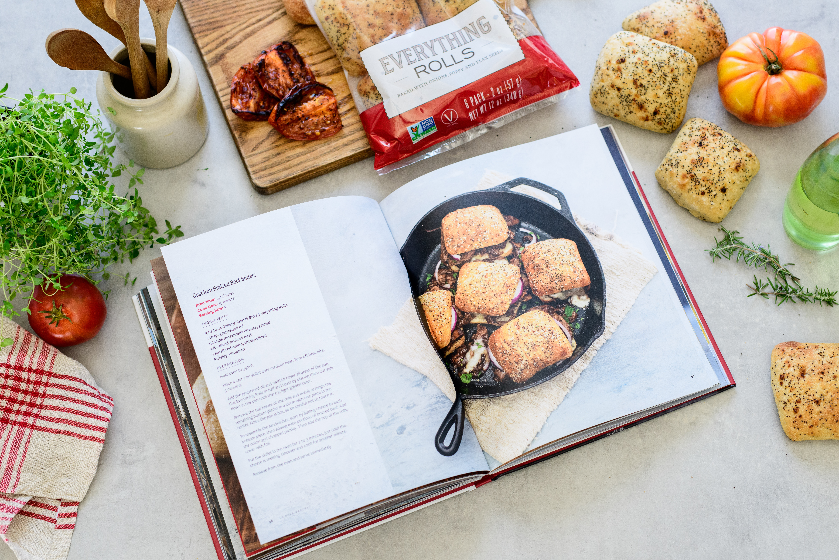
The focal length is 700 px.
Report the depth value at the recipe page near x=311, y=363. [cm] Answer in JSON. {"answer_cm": 56.0}
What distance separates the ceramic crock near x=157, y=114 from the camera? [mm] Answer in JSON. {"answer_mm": 555}
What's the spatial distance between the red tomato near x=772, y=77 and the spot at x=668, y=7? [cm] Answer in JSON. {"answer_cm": 11.1}
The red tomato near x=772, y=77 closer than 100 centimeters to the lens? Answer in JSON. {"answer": true}
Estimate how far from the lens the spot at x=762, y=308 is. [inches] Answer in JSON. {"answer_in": 23.9}
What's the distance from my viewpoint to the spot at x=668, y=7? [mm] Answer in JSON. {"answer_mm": 634}
